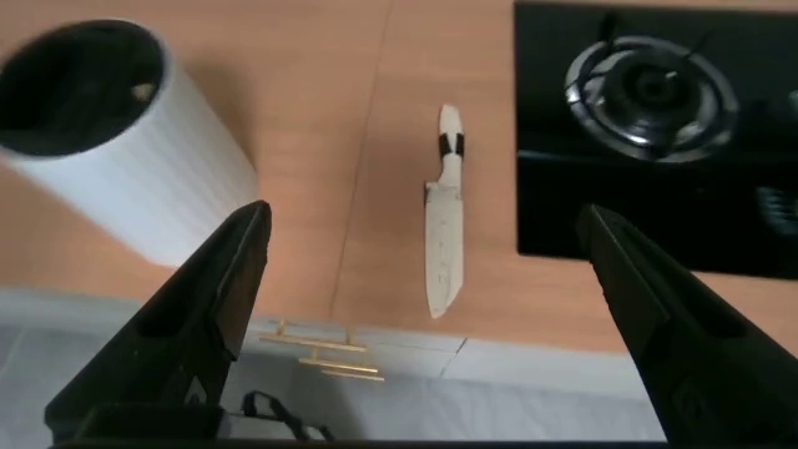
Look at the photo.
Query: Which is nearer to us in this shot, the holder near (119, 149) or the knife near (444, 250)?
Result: the holder
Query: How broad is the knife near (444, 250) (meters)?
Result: 0.042 meters
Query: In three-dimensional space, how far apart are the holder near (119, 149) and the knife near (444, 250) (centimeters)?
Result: 30.4 centimeters
